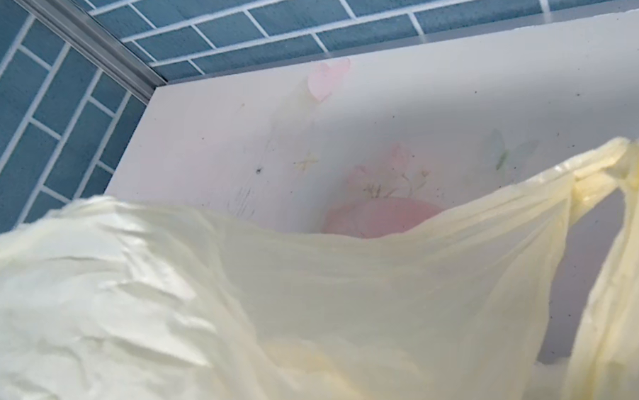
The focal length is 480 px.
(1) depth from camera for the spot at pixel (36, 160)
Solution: 69.6 centimetres
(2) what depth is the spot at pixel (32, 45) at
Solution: 70.3 centimetres
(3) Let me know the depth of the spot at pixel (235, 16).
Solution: 60.3 centimetres
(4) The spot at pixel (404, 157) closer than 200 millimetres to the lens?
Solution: no
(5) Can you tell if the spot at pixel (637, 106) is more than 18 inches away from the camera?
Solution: no
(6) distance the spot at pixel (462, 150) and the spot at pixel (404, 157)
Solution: 5.2 centimetres
